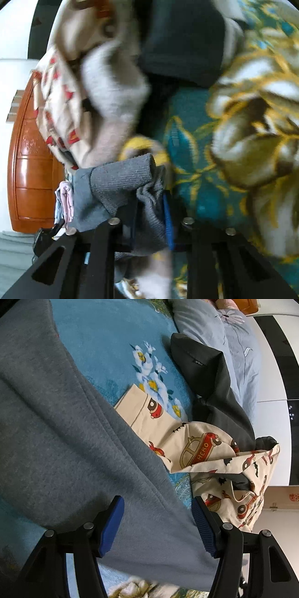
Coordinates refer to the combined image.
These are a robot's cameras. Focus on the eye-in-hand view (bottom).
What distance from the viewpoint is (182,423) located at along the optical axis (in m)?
0.269

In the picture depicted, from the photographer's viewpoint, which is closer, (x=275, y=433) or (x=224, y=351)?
(x=224, y=351)

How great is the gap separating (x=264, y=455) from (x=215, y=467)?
17.9 cm

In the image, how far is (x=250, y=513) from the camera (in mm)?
296

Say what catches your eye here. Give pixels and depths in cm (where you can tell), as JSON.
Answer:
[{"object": "grey garment", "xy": [46, 437]}, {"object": "dark garment", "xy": [211, 379], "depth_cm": 29.7}, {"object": "pale blue pillow", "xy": [234, 333]}, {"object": "bed cover", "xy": [108, 333]}, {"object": "cream car-print garment", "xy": [200, 448], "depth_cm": 23.7}]

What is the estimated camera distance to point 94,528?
68 millimetres

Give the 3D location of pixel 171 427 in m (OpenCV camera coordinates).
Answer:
(0.040, -0.041, 0.261)

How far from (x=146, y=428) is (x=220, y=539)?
18.8 cm

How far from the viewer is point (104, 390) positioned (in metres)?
0.177

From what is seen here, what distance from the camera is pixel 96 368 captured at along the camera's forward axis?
16.8 cm

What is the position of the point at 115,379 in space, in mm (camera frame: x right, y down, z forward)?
(-51, -103, 191)

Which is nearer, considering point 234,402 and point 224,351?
point 234,402

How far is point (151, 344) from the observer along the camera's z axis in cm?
25.5

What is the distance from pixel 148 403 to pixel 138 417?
0.037 m

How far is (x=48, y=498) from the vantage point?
97 millimetres

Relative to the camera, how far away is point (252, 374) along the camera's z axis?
63.0cm

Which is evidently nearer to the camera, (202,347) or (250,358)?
(202,347)

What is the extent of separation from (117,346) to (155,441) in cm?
18.2
